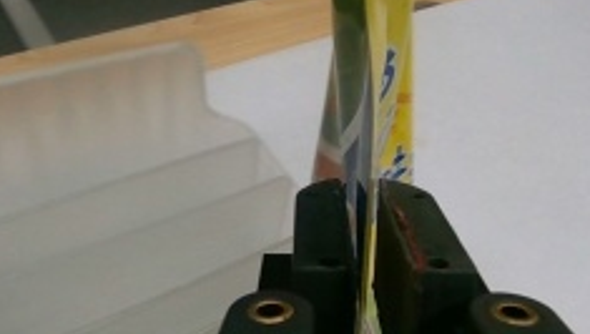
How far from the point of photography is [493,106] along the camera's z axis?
0.40 meters

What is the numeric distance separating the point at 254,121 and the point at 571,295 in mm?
210

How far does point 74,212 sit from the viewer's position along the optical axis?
9.10 inches

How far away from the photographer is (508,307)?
7.2cm

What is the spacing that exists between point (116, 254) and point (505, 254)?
20.9 cm

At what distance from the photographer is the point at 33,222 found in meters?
0.22

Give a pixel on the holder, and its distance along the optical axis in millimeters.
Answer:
(76,234), 232 millimeters

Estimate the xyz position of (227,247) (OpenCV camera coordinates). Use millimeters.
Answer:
(-30, 36, 245)

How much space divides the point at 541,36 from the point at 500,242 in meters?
0.26

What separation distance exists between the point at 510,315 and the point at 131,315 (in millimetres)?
188

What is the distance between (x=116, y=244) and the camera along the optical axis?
23.9 centimetres

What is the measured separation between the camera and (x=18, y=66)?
1.253ft

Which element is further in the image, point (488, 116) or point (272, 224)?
point (488, 116)

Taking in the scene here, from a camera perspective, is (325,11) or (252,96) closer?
(252,96)

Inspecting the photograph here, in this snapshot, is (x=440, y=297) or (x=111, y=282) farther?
(x=111, y=282)

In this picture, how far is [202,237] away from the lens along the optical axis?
0.24 metres

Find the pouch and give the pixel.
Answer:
[375, 84]

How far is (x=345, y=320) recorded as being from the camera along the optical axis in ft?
0.26

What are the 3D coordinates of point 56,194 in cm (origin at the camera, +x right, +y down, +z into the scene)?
(-10.5, 1.2, 24.1)
